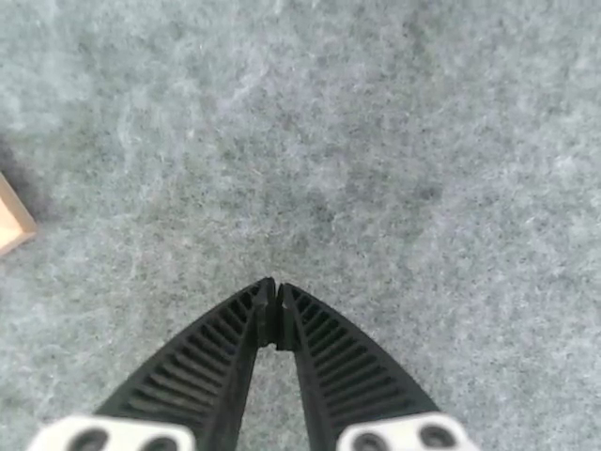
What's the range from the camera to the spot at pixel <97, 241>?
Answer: ~137 millimeters
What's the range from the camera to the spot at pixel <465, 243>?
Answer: ~153 millimeters
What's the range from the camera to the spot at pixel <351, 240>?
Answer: ~148 millimeters
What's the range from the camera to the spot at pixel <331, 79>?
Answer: ~144 millimeters
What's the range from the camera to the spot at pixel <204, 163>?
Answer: ~140 millimeters
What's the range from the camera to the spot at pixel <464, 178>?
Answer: ~152 millimeters
